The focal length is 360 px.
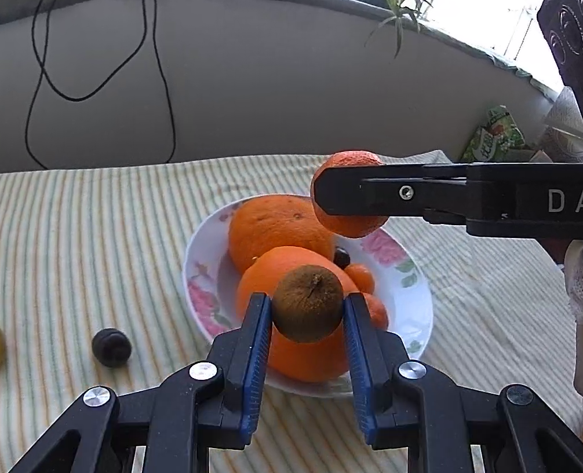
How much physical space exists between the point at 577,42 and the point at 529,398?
0.421ft

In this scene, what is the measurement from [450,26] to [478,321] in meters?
1.72

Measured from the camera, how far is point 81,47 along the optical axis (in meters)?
0.36

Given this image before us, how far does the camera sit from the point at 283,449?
172 mm

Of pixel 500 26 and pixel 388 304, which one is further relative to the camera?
pixel 500 26

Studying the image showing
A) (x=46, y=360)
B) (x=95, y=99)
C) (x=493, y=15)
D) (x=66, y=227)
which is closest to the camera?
(x=46, y=360)

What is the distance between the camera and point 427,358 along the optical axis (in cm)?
24.0

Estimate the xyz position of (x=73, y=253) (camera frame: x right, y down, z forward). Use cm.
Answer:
(-16.4, 1.5, 23.2)

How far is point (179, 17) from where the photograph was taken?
0.40m

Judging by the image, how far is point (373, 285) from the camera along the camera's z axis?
26.3 centimetres

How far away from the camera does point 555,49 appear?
0.372 ft

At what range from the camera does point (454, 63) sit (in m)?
0.64

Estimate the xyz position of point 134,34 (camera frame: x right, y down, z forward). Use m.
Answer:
(-0.213, -0.264, 0.386)

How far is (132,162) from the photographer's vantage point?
1.712ft

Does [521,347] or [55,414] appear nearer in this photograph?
[55,414]

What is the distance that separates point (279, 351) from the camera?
0.16m

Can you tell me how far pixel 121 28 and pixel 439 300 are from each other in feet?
1.61

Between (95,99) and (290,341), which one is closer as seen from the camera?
(290,341)

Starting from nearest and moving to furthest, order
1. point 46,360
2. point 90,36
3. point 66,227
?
point 46,360
point 66,227
point 90,36

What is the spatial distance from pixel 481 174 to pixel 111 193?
299 mm

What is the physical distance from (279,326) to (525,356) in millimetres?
267

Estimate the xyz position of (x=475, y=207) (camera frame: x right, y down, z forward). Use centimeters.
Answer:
(4.3, -0.6, 7.6)

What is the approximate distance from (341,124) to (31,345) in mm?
612
